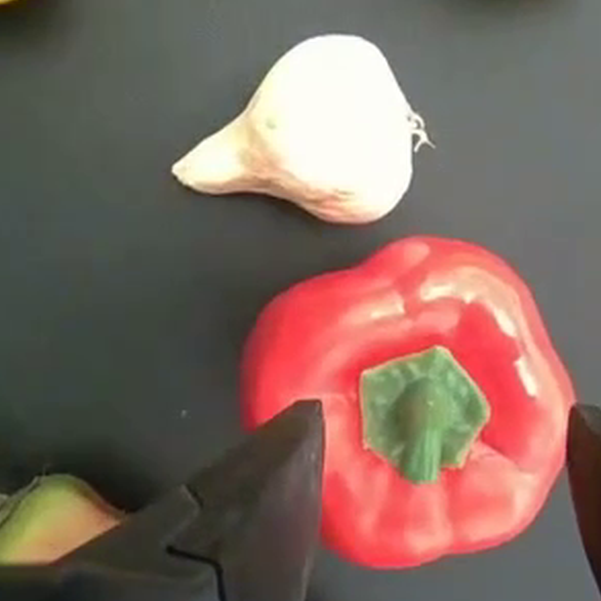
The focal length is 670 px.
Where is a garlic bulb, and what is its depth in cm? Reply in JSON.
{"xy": [312, 132], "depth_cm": 16.3}
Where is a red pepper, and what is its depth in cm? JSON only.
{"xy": [409, 425], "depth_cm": 13.9}
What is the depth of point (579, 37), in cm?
21.2
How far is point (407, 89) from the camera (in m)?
0.203
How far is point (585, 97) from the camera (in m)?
0.216
